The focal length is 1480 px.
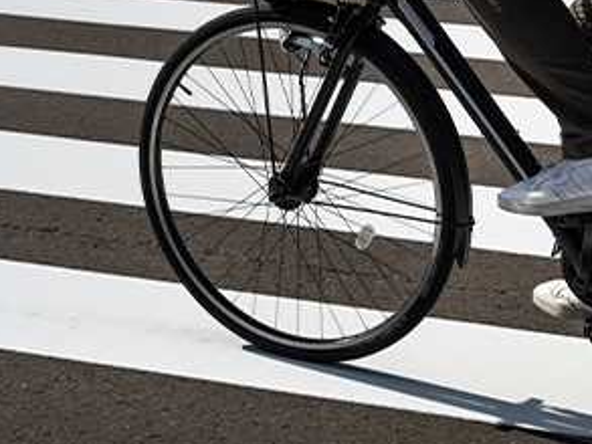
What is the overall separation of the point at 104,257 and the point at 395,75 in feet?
4.55

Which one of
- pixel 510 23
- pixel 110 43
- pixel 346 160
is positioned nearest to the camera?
pixel 510 23

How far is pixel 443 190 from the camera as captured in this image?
3.47 metres

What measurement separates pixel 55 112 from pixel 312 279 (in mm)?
1911

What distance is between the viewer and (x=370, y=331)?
12.2 ft

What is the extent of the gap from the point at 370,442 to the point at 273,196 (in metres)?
0.70

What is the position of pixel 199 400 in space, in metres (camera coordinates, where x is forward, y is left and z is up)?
(3.61, 0.23, -0.43)

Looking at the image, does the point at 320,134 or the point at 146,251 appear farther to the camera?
the point at 146,251

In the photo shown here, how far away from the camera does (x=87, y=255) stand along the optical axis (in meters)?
4.47

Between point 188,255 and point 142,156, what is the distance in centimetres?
30

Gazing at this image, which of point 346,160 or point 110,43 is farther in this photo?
point 110,43

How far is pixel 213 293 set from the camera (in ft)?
13.0

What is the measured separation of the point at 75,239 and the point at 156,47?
6.88ft

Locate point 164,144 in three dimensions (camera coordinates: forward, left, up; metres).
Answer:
(3.99, 0.35, 0.21)

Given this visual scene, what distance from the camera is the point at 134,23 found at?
272 inches

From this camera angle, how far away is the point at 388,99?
3.72 metres

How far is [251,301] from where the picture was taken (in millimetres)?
4064

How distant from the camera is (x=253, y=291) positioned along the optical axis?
4.13m

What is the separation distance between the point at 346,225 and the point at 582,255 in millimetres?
848

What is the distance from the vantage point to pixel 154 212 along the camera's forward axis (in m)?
3.98

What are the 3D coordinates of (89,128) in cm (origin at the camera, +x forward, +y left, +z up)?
(553, 75, 35)

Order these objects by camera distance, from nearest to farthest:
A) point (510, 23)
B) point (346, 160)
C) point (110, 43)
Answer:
point (510, 23), point (346, 160), point (110, 43)
